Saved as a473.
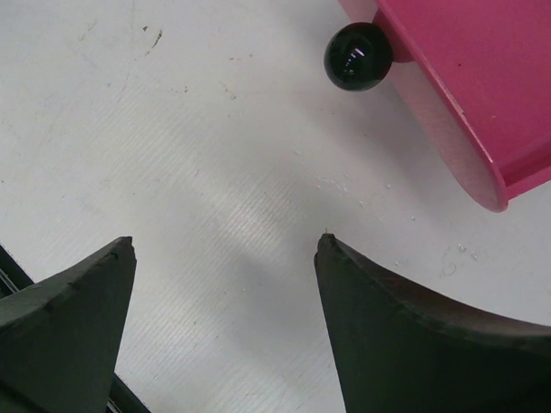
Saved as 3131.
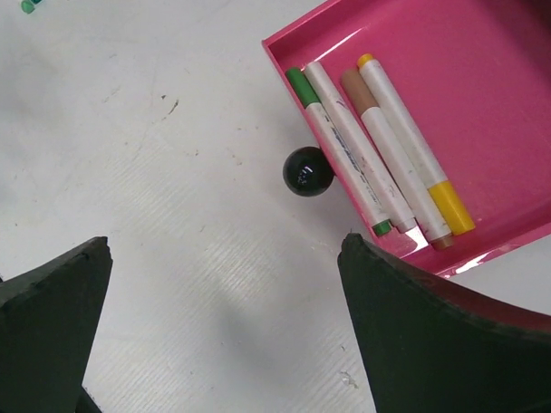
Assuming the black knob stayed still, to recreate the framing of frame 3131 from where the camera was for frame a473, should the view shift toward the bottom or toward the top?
toward the top
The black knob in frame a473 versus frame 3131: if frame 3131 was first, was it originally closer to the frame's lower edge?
yes
